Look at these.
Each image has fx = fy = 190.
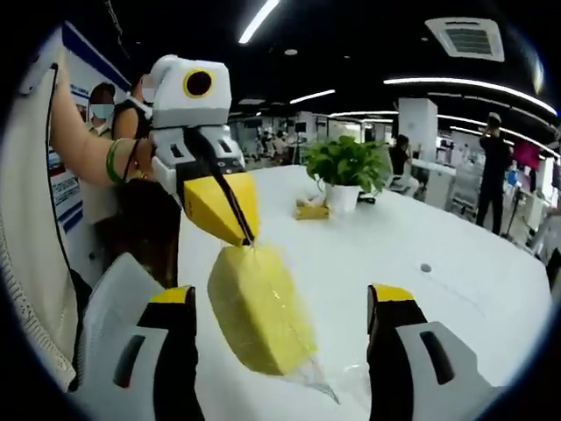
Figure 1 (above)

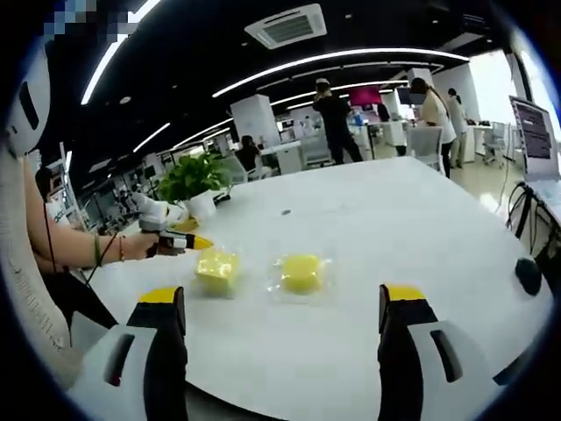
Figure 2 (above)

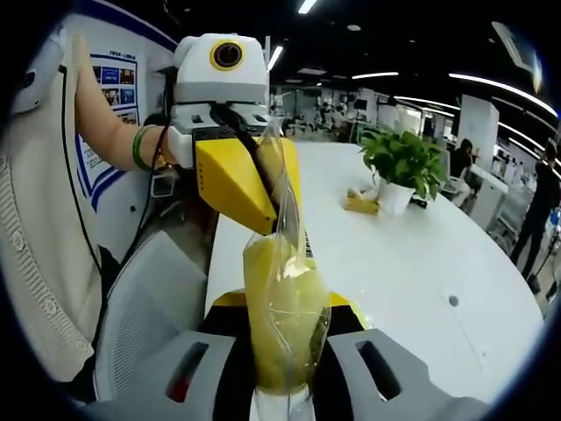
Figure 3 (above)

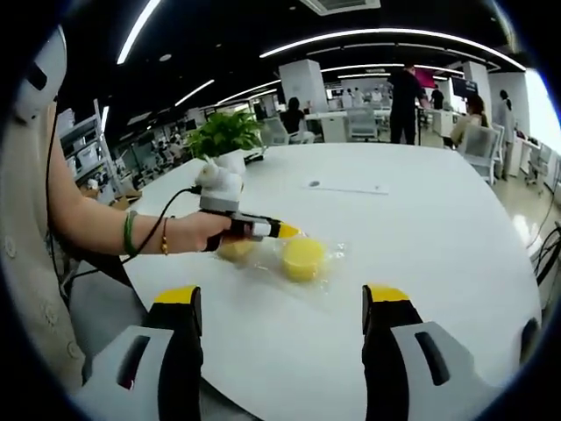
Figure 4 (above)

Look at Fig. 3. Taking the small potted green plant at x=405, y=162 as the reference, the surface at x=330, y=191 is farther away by 308 mm.
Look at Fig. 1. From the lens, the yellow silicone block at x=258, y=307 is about 83 mm away.
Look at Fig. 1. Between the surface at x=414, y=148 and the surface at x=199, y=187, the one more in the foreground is the surface at x=199, y=187.
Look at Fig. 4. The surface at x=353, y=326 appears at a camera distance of 207 mm.
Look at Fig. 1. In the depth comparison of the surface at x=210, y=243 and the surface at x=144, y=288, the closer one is the surface at x=144, y=288.
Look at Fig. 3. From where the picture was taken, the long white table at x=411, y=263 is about 421 mm away.
